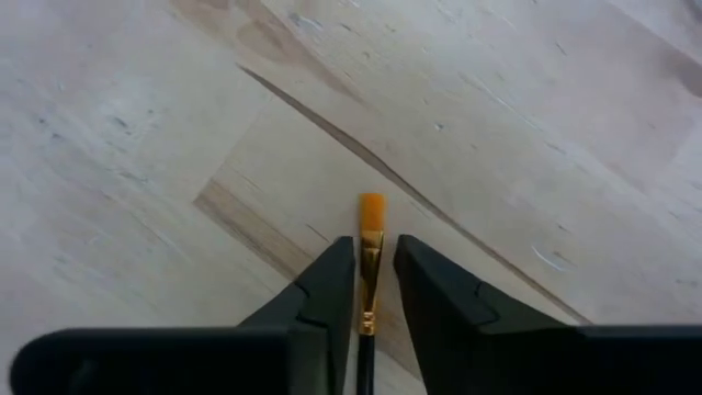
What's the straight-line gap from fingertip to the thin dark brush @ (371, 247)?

It measures 0.005 m.

